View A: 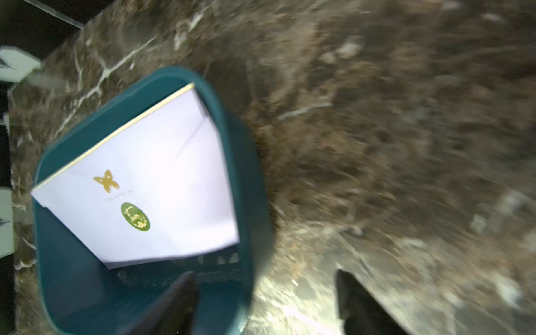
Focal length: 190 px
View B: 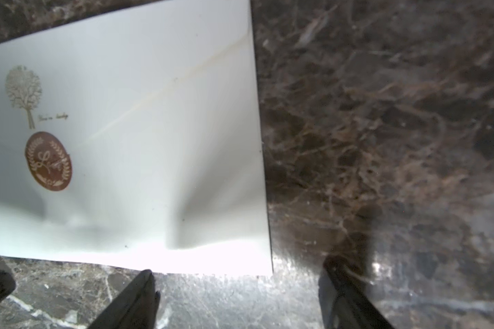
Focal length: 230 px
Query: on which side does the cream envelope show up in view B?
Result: Left
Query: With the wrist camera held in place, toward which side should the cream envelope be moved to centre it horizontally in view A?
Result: Right
